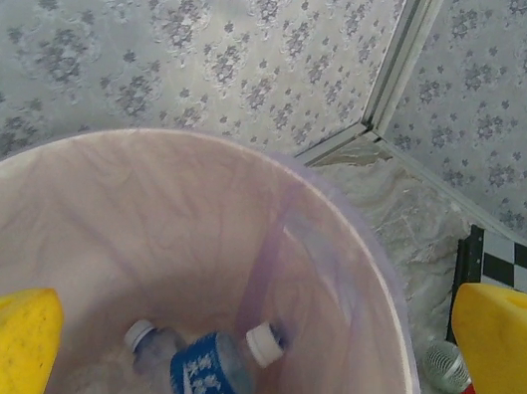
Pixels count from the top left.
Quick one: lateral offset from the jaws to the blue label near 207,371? left by 3.7 cm
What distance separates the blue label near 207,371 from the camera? 31.3 cm
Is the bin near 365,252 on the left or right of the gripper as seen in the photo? right
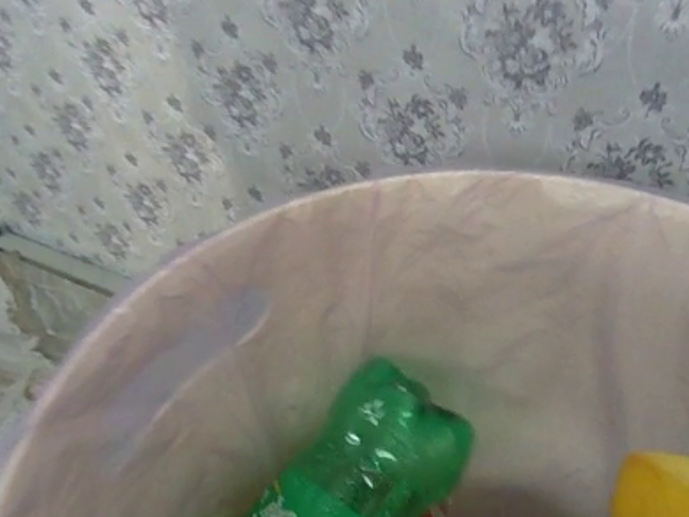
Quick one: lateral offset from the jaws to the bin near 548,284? right by 11.0 cm
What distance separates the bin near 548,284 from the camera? 27.1 cm
